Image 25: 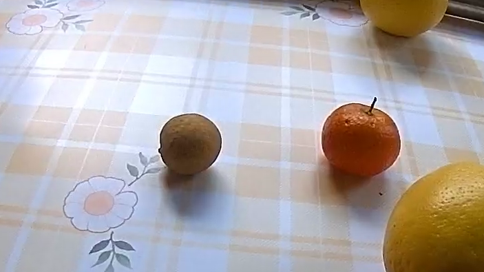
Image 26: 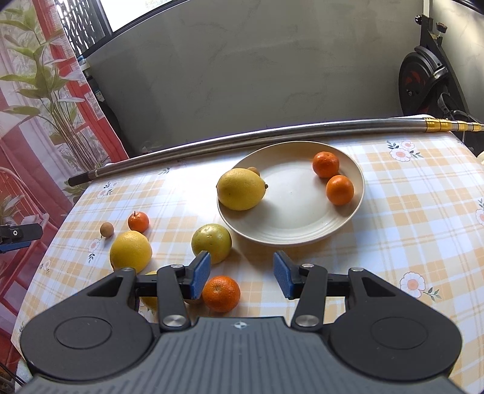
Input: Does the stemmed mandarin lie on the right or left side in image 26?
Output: left
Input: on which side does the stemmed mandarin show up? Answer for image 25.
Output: right
